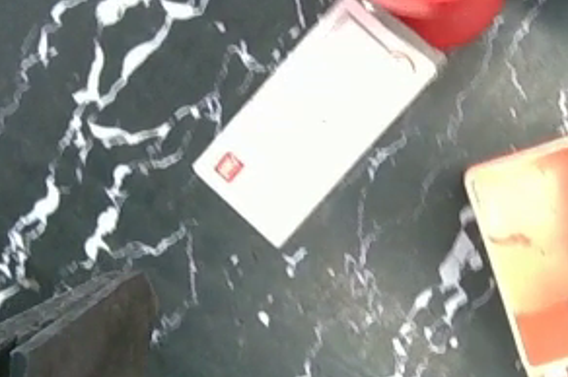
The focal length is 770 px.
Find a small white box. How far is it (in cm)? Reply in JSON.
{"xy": [360, 67], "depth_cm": 34.9}
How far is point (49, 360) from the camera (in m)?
0.11
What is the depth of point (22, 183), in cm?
40.2
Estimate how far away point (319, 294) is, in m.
0.40
